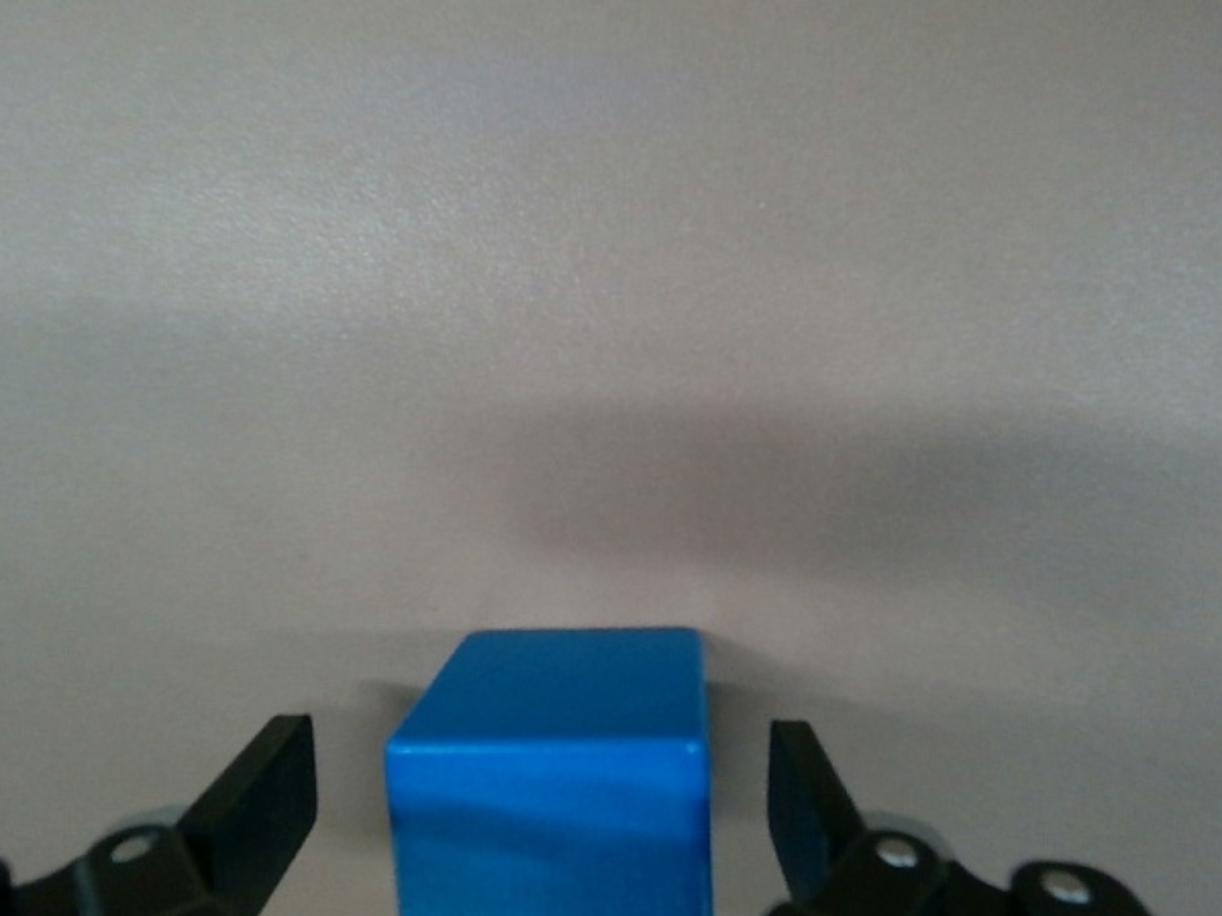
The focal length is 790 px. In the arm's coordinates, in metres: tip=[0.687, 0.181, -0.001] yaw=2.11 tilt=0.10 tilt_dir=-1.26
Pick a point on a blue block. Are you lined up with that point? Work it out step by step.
Blue block: at (551, 780)
Spot straight below the gripper: (550, 741)
Gap right in the picture ~ 0.008 m
Gap up in the picture ~ 0.016 m (measured in the arm's xy plane; from this camera angle, the point appears below the landing spot)
Picture right, in the arm's axes = (cos(yaw), sin(yaw)) = (cos(2.11), sin(2.11)) = (-0.513, 0.858)
Picture up, in the arm's axes = (-sin(yaw), cos(yaw)) = (-0.858, -0.513)
Move = gap right * picture right + gap up * picture up = 0.008 * (-0.513, 0.858) + 0.016 * (-0.858, -0.513) = (-0.018, -0.001) m
Target = tip + move = (0.687, 0.181) + (-0.018, -0.001) = (0.669, 0.180) m
Distance to move = sqrt((-0.018)**2 + (-0.001)**2) = 0.018 m
Lined up (within 0.02 m)? 0.018 < 0.02, so yes
